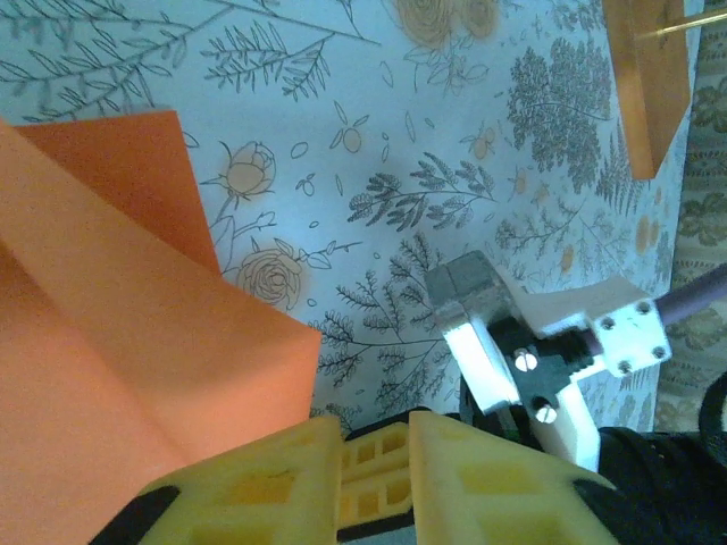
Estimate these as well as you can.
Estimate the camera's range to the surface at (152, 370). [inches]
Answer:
Roughly 5.1 inches.
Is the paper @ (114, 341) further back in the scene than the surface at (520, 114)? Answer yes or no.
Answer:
no
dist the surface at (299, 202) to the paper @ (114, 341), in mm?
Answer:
Looks like 75 millimetres.
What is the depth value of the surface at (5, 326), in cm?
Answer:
10.7 centimetres or so.
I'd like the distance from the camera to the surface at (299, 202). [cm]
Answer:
Approximately 16.2 centimetres.
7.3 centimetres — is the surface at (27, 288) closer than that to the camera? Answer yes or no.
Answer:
no
